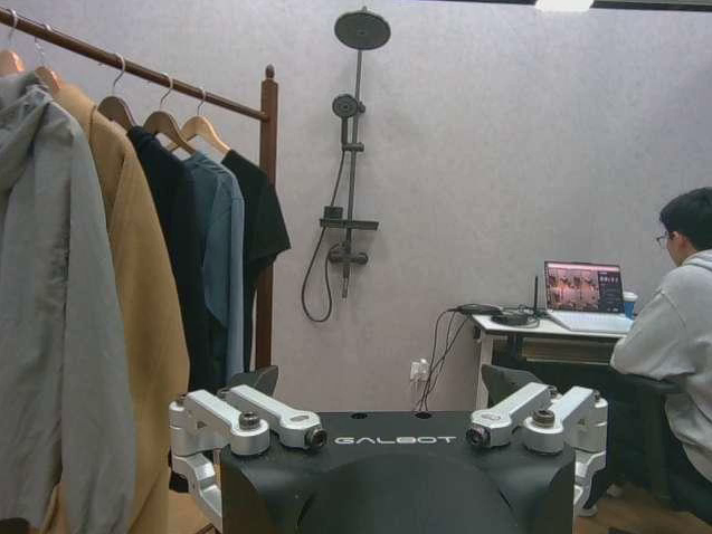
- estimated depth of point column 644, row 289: 7.1 ft
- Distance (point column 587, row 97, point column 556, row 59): 0.8 ft
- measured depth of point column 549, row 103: 7.0 ft
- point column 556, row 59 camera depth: 6.9 ft
